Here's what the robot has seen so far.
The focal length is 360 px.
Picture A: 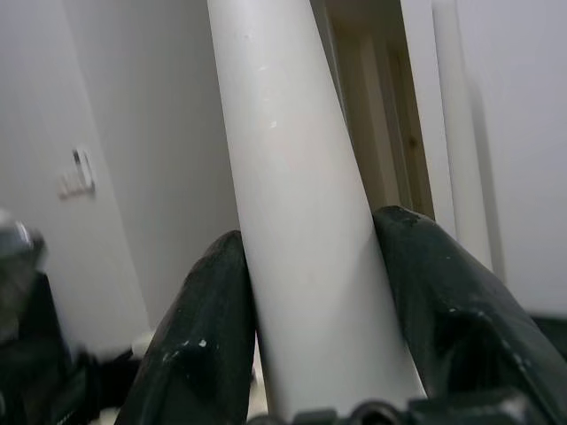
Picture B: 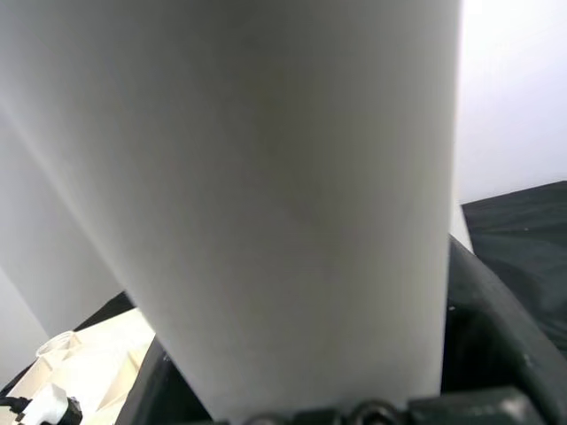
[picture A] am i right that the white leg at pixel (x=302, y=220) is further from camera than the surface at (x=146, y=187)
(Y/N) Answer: N
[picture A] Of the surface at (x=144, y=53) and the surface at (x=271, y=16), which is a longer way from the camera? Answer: the surface at (x=144, y=53)
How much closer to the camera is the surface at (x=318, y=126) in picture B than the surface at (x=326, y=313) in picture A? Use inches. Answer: 1in
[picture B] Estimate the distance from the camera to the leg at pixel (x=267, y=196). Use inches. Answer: approximately 2in
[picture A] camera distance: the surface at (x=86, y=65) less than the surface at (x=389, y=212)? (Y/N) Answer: N
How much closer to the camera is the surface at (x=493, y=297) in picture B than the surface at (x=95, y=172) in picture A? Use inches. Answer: 29in
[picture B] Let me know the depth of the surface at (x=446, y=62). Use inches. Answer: approximately 2in
